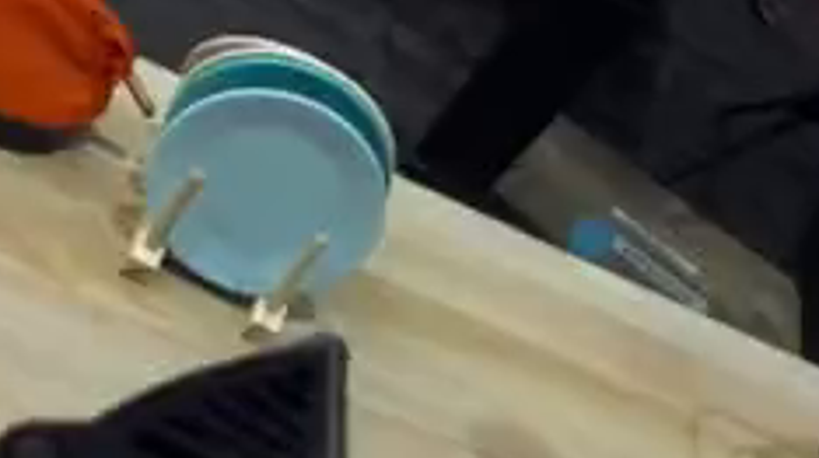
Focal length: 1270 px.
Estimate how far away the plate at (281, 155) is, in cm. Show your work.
True size ~ 11.4 cm
Opposite edges: (148, 192), (386, 192)
Apparent size = 386 - 148 = 238 px
Distance from the camera = focal length * true size / apparent size = 1270 * 11.4 / 238 = 60.8 cm
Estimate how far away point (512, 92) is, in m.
1.934
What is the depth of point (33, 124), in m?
0.622
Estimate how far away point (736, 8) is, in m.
3.197
